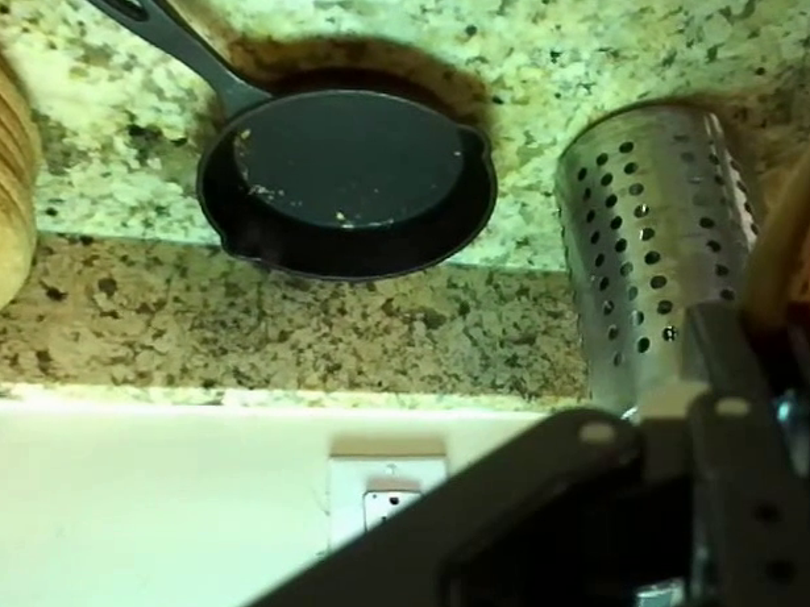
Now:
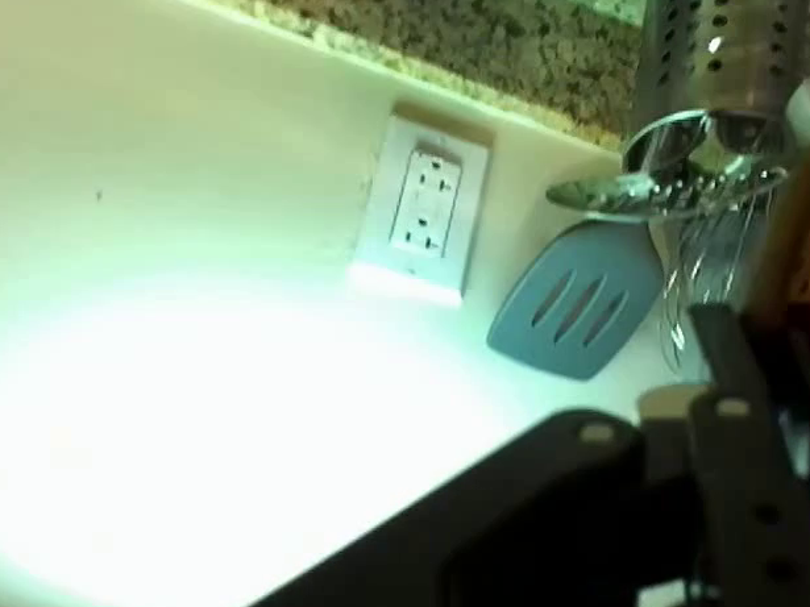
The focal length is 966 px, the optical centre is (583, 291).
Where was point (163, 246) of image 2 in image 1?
out of view
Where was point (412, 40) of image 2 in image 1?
[331, 370]
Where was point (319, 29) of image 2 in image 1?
[227, 394]
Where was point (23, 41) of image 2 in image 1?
out of view
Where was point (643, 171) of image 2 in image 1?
hidden
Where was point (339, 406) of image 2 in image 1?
out of view
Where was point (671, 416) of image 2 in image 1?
on the gripper
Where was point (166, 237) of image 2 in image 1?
out of view
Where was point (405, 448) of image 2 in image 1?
out of view
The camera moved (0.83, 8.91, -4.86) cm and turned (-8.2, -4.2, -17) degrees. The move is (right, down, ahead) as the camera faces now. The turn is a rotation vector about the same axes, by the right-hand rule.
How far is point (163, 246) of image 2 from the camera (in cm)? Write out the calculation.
In image 1: out of view, so can't triangulate
Estimated depth ≈ 56.0 cm
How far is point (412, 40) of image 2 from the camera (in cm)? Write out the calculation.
In image 1: (331, 370)
Lens distortion: small
Without the rotation = (331, 370) rotated by (8.2, 4.2, 17) degrees = (412, 167)
Shift in y = 167 − 40 = 127 px
Pixels from centre = 167 − 291 = -124 px
Depth = (focal length × move down − pixels from centre × move ahead) ÷ shift = (966 × 8.91 − (-124) × (-4.86)) ÷ 127 = (8607.06 − 602.64) ÷ 127 = 8004.42 ÷ 127 = 63.0 cm
